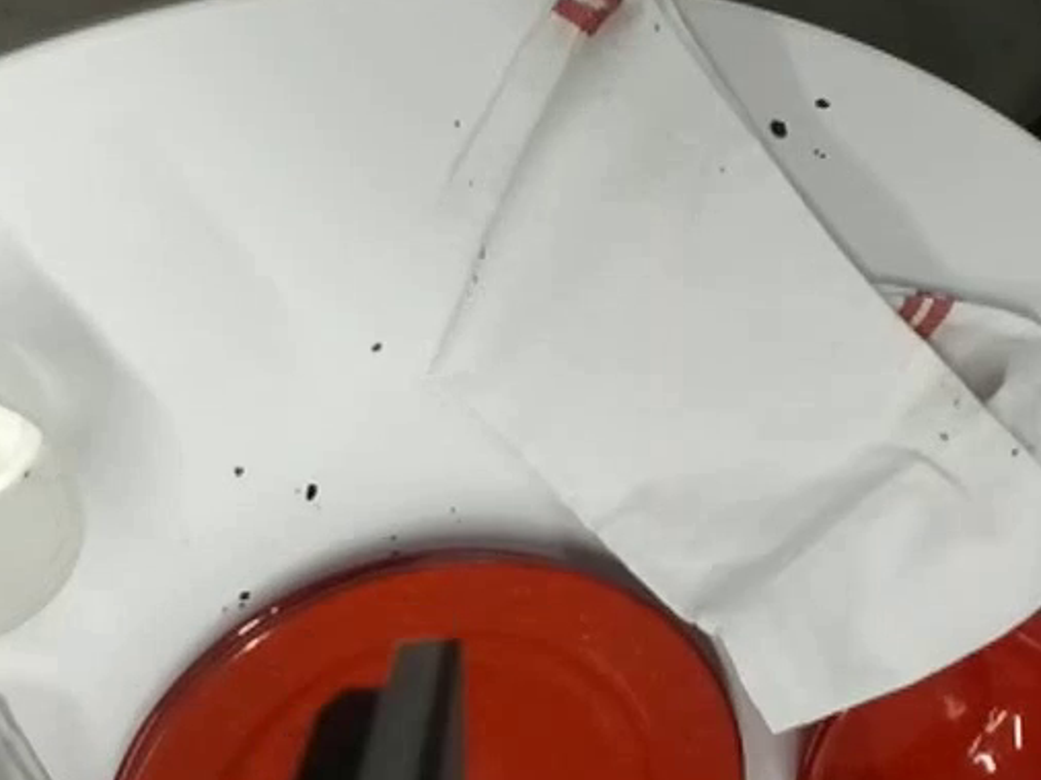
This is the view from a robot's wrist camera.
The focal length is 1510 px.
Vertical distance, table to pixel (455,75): 0 cm.
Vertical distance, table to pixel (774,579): 5 cm.
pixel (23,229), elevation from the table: 0 cm.
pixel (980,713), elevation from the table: 2 cm.
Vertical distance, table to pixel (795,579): 5 cm.
